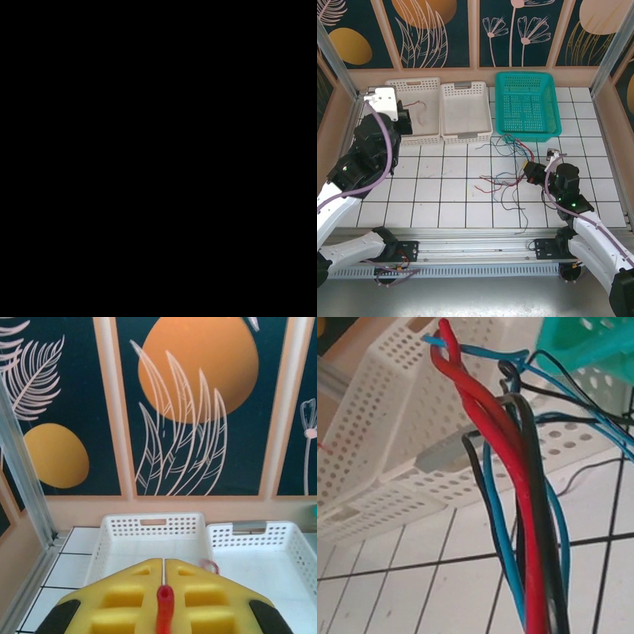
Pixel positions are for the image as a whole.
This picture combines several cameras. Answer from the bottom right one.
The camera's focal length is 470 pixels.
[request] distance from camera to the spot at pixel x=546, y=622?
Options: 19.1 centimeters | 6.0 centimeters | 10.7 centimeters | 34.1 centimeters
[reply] 6.0 centimeters
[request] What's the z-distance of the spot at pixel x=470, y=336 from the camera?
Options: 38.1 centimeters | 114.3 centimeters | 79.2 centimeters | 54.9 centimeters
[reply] 54.9 centimeters
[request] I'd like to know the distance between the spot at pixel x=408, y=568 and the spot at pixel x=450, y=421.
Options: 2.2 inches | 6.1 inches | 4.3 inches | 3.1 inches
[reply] 6.1 inches
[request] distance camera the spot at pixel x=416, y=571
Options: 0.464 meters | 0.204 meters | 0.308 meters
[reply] 0.464 meters
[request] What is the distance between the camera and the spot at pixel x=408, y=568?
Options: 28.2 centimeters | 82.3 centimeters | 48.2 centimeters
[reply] 48.2 centimeters
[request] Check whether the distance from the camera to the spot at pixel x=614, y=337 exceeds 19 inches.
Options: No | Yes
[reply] No
